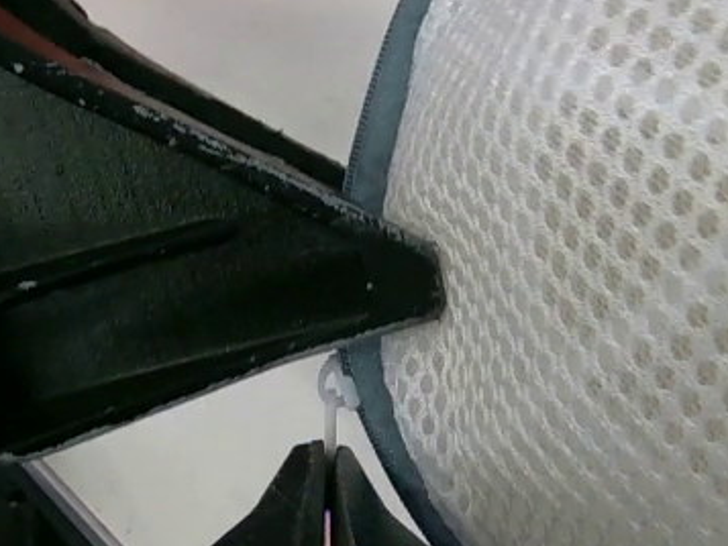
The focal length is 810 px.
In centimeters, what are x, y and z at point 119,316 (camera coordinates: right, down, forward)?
(-3.9, 0.7, 12.5)

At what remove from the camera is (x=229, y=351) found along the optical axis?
0.13 meters

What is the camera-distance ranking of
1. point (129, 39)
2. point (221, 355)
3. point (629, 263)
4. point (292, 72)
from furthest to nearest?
point (129, 39)
point (292, 72)
point (221, 355)
point (629, 263)

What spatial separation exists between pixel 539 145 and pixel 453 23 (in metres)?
0.03

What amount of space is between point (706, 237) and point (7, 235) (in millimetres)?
97

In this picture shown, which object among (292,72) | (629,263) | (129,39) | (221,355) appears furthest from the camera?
(129,39)

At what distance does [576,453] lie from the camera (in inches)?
4.41

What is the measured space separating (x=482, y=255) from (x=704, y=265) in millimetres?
35

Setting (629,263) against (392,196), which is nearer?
(629,263)

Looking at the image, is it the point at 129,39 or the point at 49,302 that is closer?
the point at 49,302

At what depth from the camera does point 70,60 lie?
4.56 inches

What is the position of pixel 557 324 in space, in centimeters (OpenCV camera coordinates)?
(2.7, 0.8, 11.5)

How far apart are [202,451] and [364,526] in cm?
27.5

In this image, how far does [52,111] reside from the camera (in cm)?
11.5

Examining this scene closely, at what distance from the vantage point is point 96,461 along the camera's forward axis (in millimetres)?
408

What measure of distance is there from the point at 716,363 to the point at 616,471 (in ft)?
0.07

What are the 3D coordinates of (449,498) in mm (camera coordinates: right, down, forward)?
(14, 36, 127)

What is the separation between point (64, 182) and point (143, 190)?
12 millimetres

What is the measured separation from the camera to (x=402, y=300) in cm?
13.1

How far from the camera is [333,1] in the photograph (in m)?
0.33

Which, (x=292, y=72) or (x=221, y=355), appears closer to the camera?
(x=221, y=355)

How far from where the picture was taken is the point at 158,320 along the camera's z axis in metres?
0.13

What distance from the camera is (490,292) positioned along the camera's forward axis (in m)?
0.12
